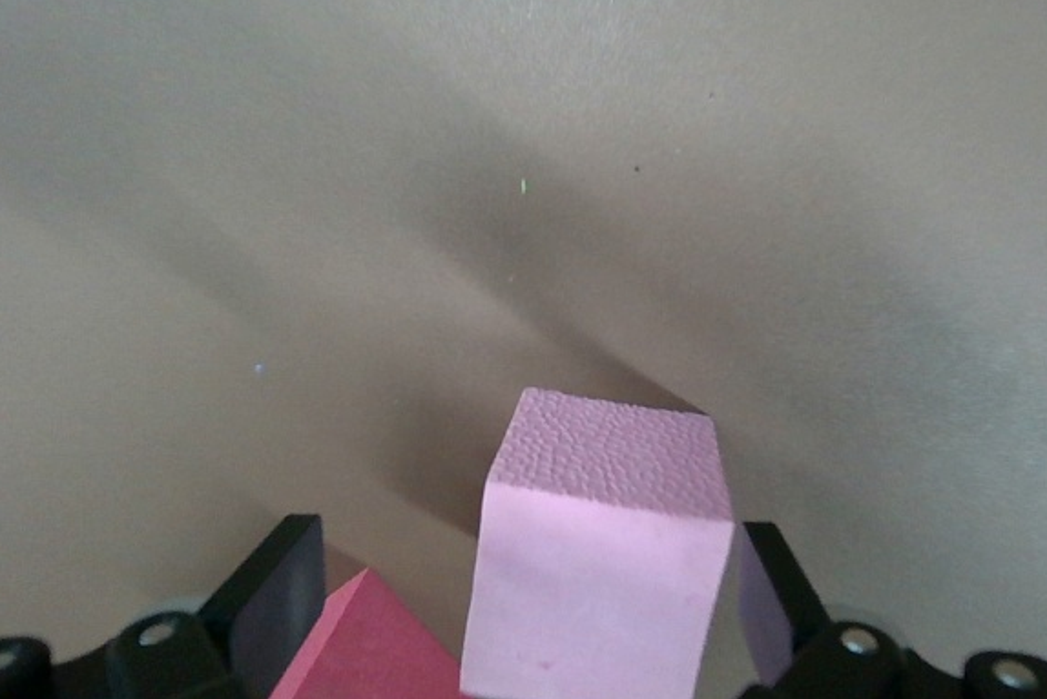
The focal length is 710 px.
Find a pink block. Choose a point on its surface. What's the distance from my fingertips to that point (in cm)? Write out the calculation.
Where the fingertips would meet: at (532, 557), depth ≈ 16.4 cm
Pink block: at (604, 537), depth ≈ 16.9 cm
Ahead = object depth - fingertip depth = 16.9 - 16.4 = 0.5 cm
Right of the fingertips ≈ 1.7 cm
Down from the fingertips ≈ -0.3 cm
Straight-line distance = sqrt(ahead^2 + right^2 + down^2) = sqrt(0.5^2 + 1.7^2 + (-0.3)^2) = 1.8 cm
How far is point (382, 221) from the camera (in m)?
0.217
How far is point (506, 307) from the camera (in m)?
0.220
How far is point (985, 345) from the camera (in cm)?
20.9
